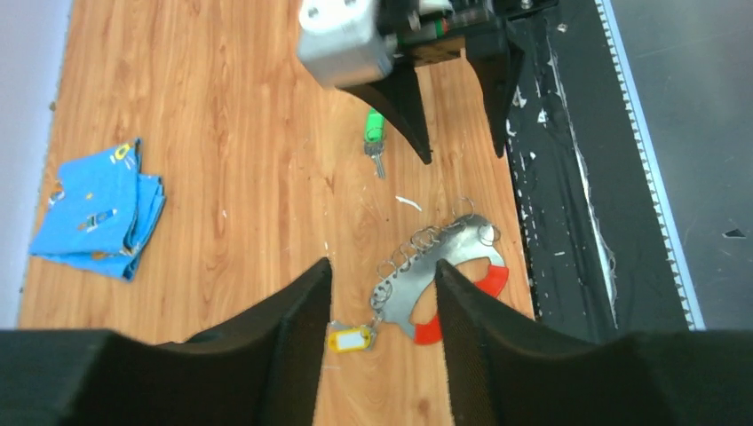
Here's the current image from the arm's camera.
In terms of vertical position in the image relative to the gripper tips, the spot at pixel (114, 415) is further down.
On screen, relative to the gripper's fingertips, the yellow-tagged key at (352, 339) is lower.
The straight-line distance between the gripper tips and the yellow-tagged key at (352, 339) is 0.279 m.
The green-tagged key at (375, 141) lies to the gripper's left.
